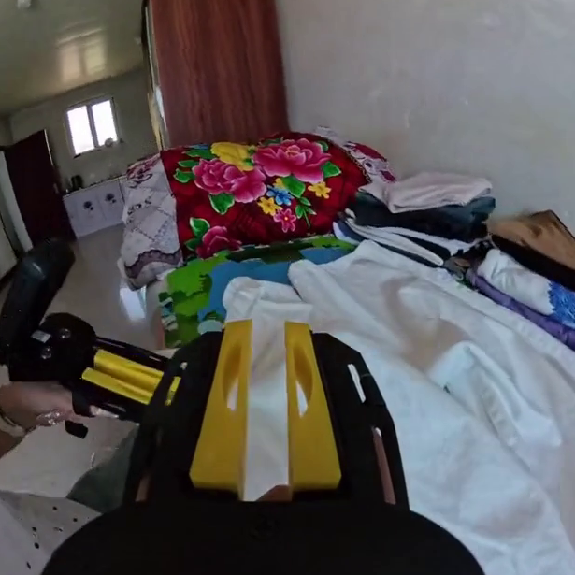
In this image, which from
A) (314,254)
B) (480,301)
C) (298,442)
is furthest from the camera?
(314,254)

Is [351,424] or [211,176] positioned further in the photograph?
[211,176]

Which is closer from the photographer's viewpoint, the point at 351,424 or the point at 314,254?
the point at 351,424

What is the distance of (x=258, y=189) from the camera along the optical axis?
968 millimetres

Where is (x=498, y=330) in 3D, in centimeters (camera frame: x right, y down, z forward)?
(40.2, 6.5, 40.7)

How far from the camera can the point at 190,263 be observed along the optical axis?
0.823 meters

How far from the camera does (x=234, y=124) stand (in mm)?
1609

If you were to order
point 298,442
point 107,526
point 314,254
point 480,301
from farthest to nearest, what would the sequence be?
point 314,254, point 480,301, point 298,442, point 107,526

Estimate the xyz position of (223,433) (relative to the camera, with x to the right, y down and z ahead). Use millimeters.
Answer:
(-17, 40, 64)

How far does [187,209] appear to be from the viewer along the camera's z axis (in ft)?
2.697

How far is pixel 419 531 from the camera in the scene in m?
0.037

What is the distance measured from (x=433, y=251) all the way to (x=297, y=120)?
1600 millimetres

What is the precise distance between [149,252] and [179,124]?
1160 millimetres

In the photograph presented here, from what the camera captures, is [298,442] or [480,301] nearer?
[298,442]

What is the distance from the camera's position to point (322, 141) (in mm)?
1209

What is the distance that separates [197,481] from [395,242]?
2.787 feet

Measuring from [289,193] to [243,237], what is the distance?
0.896 ft

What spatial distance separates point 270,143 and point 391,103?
0.652m

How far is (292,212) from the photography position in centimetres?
96.5

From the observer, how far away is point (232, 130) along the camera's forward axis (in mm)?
1621

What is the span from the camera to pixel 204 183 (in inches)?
36.47

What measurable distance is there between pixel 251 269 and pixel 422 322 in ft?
1.599

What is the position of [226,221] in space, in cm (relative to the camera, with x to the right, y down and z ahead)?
(-19.9, -22.4, 85.8)
